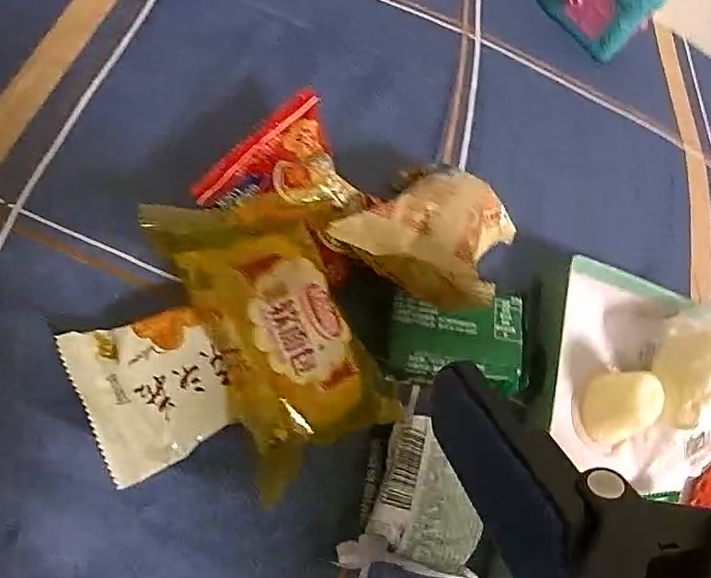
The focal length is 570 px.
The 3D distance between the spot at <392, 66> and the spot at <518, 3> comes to 15 centimetres.
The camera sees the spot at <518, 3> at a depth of 38 centimetres.
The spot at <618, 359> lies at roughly 30 centimetres from the camera.
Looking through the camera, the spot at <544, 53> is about 36 centimetres away.
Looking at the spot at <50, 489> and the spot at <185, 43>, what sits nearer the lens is the spot at <50, 489>.
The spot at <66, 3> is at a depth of 26 centimetres.
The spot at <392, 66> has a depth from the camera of 31 centimetres.
